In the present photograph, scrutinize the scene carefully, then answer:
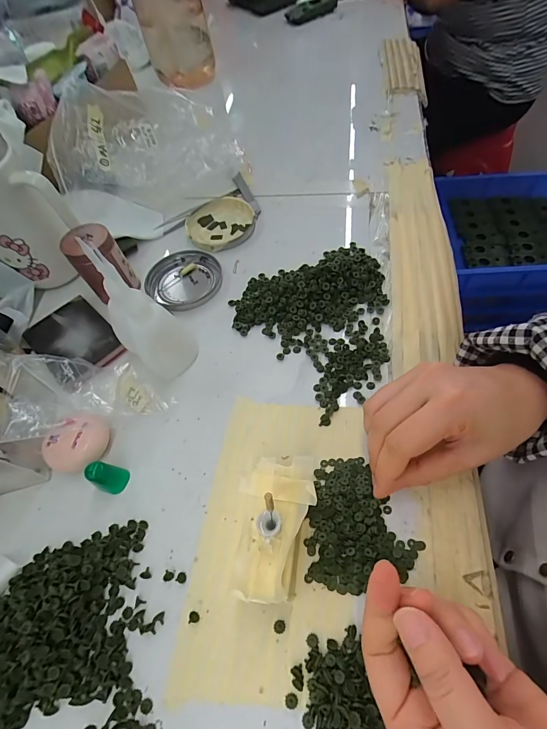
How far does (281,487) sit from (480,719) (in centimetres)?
14.0

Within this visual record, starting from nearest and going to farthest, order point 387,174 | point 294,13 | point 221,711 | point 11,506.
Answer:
point 221,711
point 11,506
point 387,174
point 294,13

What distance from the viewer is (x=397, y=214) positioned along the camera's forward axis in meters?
0.398

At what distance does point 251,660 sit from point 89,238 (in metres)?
0.364

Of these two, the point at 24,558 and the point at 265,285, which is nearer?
the point at 24,558

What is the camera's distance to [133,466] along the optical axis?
280 mm

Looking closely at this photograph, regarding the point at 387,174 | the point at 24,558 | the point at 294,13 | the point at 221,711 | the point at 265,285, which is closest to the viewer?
the point at 221,711

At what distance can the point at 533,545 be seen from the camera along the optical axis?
25.5 centimetres

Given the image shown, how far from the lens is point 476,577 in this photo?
200 mm

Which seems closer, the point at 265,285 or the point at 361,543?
the point at 361,543

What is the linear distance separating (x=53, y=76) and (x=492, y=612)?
704 millimetres

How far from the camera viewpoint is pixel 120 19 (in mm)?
718

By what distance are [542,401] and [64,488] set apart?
35.5 centimetres

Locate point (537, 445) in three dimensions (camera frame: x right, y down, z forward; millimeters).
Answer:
(180, 56, 219)

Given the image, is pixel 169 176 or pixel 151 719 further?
pixel 169 176

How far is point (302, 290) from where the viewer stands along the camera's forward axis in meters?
0.337

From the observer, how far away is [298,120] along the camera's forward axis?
1189mm

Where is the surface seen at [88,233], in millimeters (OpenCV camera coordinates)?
(-168, -117, 351)

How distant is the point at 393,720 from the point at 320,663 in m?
0.056

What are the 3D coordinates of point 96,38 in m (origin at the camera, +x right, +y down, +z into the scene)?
(-0.219, -0.405, 0.505)

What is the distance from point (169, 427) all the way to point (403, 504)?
19.3cm

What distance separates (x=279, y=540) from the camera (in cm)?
20.4

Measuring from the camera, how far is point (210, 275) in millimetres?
393
